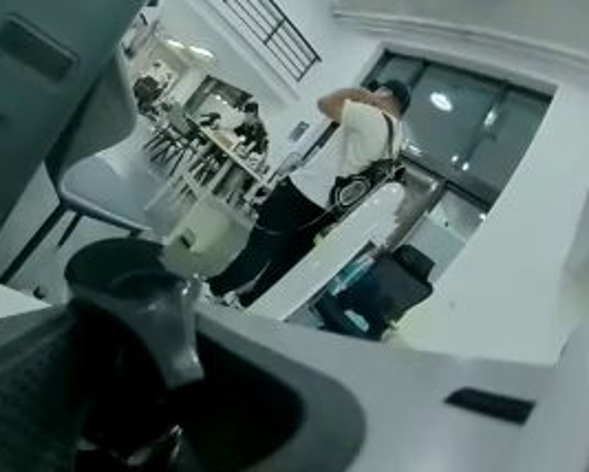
**Question:** What depth does the camera see the surface at (45, 113) at?
**Answer:** Roughly 35 cm.

**Question:** Calculate the distance from the surface at (45, 113) to the surface at (360, 31).
**Answer:** Roughly 697 cm.

**Question:** How far is the surface at (369, 146) located from the surface at (305, 54)?
**Answer:** Roughly 537 cm.

**Question:** How far back from the lens is the surface at (285, 1)?
**Answer:** Roughly 533 cm.

**Question:** how far away is the surface at (197, 65) from the camera in this shot
**Answer:** Roughly 531 cm.

